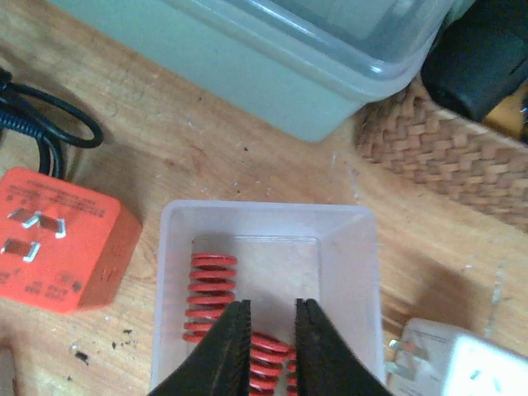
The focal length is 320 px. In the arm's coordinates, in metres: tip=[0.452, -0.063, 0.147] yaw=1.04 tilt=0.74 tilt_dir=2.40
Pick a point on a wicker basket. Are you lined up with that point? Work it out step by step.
Wicker basket: pixel (451, 154)
Where the gripper would land if lowered straight down: (239, 301)
Gap right in the image ≈ 0.127 m
Gap up in the image ≈ 0.090 m
Image right, in the arm's axes = (cos(yaw), sin(yaw)) = (cos(1.04), sin(1.04)) = (0.506, 0.862)
Image up, in the arm's axes = (-sin(yaw), cos(yaw)) = (-0.862, 0.506)
Move = gap right × image right + gap up × image up = 0.127 × (0.506, 0.862) + 0.090 × (-0.862, 0.506) = (-0.013, 0.155) m
Goal = tip + move = (0.452, -0.063) + (-0.013, 0.155) = (0.439, 0.092) m
Distance to move = √((-0.013)² + 0.155²) = 0.156 m
Lined up (within 0.02 m)? 0.156 ≥ 0.02, so no
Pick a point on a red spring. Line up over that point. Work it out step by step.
Red spring: pixel (211, 286)
Where the gripper would land if lowered straight down: (239, 301)
Gap right in the image ≈ -0.019 m
Gap up in the image ≈ 0.010 m
Image right, in the arm's axes = (cos(yaw), sin(yaw)) = (cos(1.04), sin(1.04)) = (0.506, 0.862)
Image up, in the arm's axes = (-sin(yaw), cos(yaw)) = (-0.862, 0.506)
Move = gap right × image right + gap up × image up = -0.019 × (0.506, 0.862) + 0.010 × (-0.862, 0.506) = (-0.018, -0.011) m
Goal = tip + move = (0.452, -0.063) + (-0.018, -0.011) = (0.434, -0.074) m
Distance to move = √((-0.018)² + (-0.011)²) = 0.021 m
Lined up before the move (within 0.02 m)? 0.021 ≥ 0.02, so no
